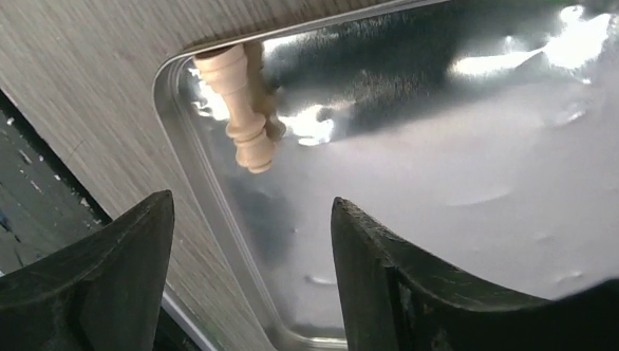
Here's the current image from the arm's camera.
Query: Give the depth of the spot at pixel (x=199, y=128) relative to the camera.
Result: 18.0 centimetres, roughly.
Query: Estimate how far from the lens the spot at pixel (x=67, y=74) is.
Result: It's roughly 17.7 centimetres from the lens.
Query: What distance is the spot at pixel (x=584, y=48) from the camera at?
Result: It's about 13.8 centimetres away.
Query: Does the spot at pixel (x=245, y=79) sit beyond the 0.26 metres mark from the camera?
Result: Nope
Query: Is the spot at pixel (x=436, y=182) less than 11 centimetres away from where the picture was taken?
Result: Nope
